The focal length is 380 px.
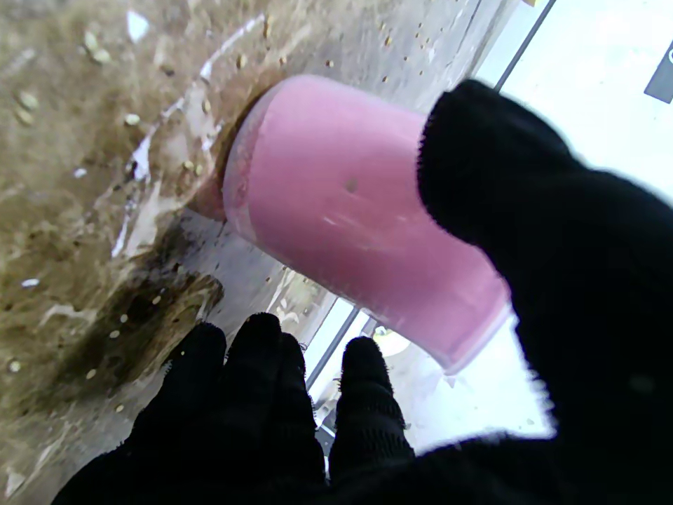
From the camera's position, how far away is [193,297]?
0.137 metres

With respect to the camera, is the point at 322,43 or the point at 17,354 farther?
the point at 322,43

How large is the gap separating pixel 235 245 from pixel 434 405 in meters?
0.396

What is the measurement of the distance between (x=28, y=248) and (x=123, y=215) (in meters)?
0.022

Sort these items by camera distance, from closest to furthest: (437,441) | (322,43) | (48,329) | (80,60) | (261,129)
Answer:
1. (80,60)
2. (48,329)
3. (261,129)
4. (322,43)
5. (437,441)

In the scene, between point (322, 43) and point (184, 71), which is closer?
point (184, 71)

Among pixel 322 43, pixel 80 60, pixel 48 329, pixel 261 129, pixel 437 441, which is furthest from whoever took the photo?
pixel 437 441

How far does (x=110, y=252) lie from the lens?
8.8cm

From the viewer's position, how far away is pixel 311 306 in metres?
0.327

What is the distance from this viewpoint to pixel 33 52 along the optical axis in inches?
2.10

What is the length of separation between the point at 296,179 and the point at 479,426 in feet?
1.466

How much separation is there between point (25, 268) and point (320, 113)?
0.081 meters

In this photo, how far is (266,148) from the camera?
0.347ft

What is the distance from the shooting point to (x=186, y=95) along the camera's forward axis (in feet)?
0.285

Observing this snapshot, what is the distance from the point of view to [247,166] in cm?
10.8

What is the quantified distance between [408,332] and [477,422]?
41.6cm

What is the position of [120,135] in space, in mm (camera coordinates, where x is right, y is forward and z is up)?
(-46, 75, 25)

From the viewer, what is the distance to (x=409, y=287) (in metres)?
0.100

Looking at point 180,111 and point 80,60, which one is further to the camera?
point 180,111

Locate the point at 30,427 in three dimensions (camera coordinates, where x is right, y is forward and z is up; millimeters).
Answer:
(-81, 90, -46)

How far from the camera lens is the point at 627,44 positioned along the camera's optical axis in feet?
1.903

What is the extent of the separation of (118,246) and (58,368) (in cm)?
3.6

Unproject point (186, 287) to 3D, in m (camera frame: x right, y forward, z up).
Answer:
(-0.053, 0.129, -0.012)
